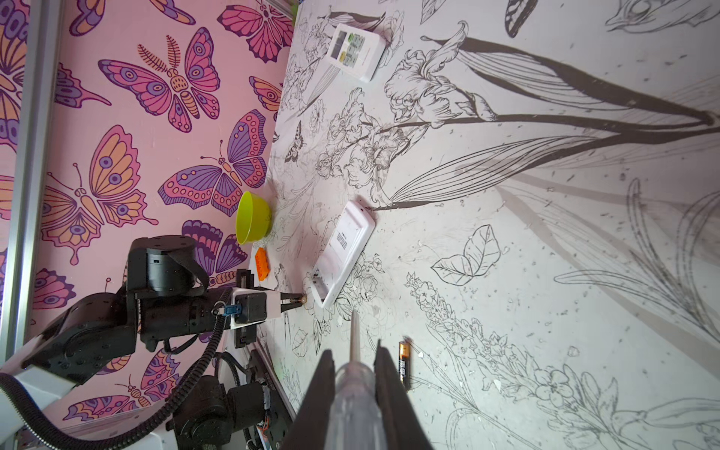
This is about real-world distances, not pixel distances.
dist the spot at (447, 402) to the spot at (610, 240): 0.171 meters.
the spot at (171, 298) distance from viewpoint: 0.337 meters.
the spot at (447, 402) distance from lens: 0.222 meters.
